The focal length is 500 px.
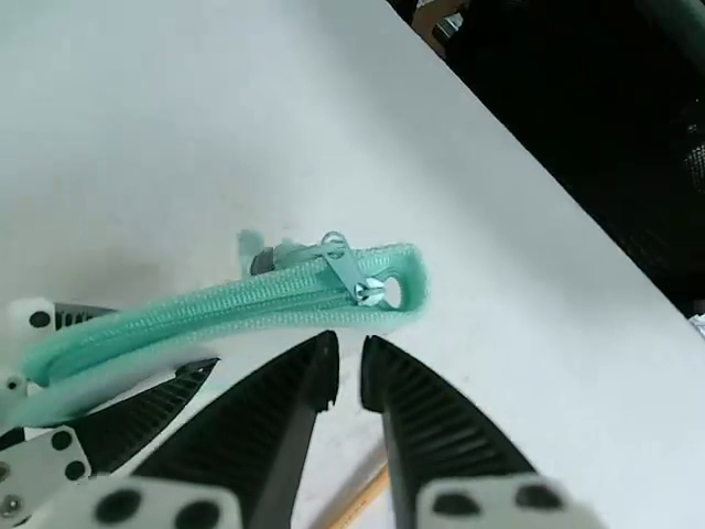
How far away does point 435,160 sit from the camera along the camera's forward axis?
421 mm

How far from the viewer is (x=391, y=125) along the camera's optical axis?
1.380 ft

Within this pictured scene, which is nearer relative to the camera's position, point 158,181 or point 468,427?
point 468,427

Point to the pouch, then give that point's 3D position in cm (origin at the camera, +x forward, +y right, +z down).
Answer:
(220, 303), at (16.4, -4.7, 1.3)

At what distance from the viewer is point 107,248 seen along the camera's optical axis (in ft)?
1.106

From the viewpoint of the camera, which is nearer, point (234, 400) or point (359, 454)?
point (234, 400)

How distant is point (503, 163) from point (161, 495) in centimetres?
41.2

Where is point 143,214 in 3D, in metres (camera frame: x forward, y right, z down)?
(0.350, -0.154, -0.036)

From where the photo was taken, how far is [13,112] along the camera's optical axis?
1.142 ft

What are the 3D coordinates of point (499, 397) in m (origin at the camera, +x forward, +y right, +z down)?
(0.378, 0.104, 0.101)

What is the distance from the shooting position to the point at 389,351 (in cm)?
12.5

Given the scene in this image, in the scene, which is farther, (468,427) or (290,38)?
(290,38)

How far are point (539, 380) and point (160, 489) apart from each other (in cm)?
36.2

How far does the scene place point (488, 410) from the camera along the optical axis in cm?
37.2

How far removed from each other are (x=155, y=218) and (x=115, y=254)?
3.6cm

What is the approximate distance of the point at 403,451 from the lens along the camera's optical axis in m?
0.090

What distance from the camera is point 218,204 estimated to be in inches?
14.43

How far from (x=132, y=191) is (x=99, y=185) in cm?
2.2
